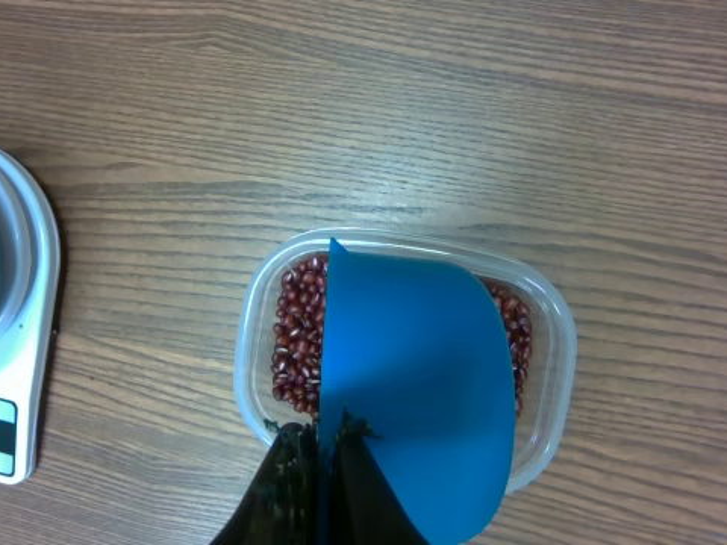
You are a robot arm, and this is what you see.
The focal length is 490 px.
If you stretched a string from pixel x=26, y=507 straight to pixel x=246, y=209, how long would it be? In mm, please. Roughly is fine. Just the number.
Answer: 263
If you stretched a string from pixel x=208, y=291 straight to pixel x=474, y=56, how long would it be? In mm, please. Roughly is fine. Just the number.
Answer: 221
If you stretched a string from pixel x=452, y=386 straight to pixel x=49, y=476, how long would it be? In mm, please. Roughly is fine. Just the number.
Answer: 346
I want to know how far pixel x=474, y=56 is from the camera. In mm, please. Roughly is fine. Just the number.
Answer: 300
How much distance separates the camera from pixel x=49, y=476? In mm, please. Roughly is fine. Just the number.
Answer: 327
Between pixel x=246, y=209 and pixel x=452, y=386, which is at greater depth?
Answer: pixel x=246, y=209
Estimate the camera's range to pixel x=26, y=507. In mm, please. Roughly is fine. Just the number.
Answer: 329
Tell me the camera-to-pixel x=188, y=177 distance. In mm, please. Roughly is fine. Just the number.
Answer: 313
